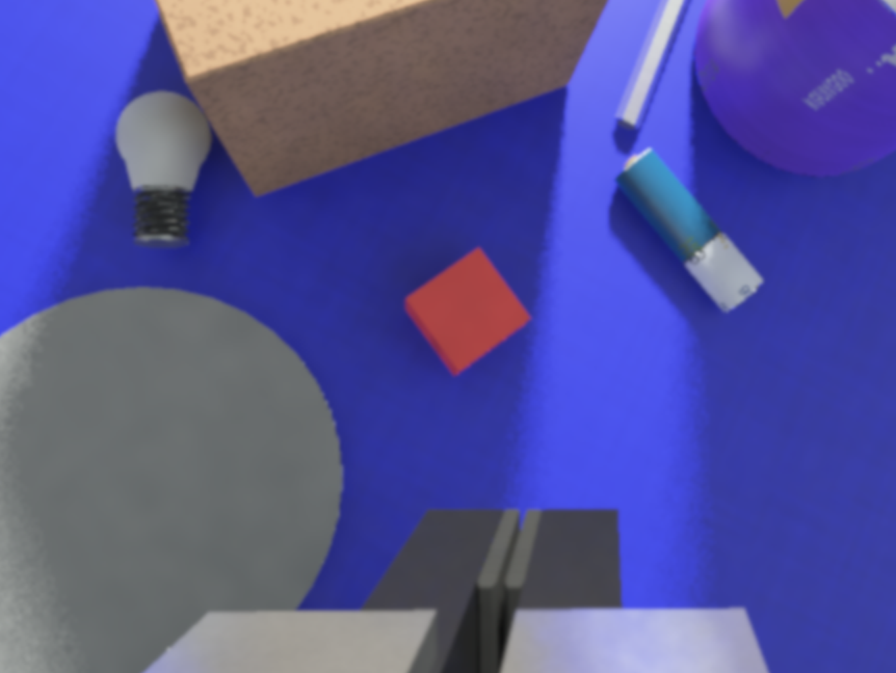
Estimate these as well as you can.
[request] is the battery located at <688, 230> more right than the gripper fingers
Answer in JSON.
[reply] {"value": true}
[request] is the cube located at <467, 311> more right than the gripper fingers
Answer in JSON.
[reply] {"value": false}
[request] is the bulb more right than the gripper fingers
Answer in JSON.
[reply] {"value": false}
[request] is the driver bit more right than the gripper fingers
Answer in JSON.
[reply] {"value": true}
